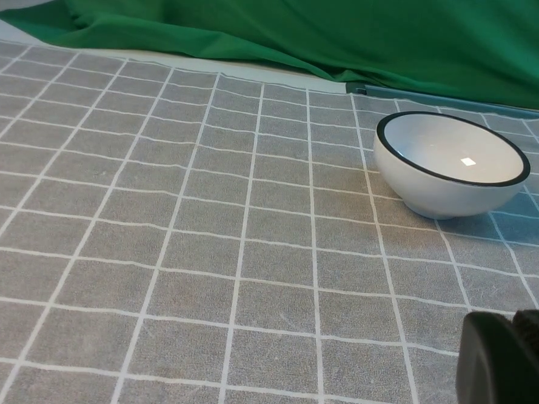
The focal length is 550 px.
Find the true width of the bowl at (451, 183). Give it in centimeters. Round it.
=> roughly 10 cm
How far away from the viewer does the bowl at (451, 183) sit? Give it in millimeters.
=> roughly 363 mm
